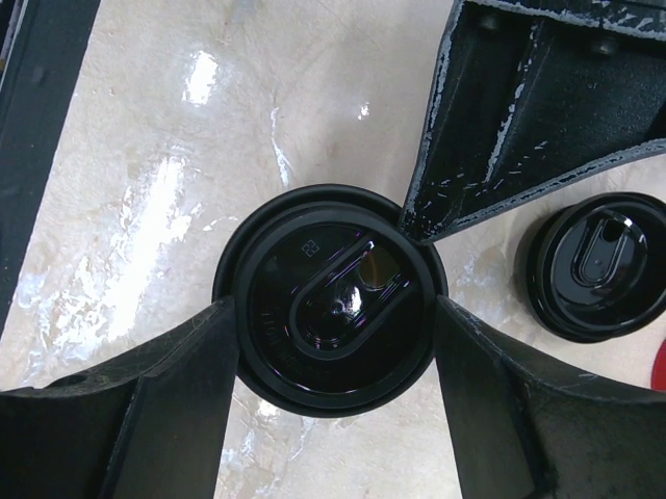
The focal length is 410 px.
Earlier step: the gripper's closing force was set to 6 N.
- How far away from the viewer does the spot at [194, 359] sit? [centimetres] Number only.
= 9.8
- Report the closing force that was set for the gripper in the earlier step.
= 6 N
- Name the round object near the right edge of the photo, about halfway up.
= a black cup lid
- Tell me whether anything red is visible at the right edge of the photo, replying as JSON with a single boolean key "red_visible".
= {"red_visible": true}
- The spot at [366, 315] is how far from the camera? [centimetres] Number only.
= 14.1
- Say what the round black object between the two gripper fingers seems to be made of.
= shiny plastic
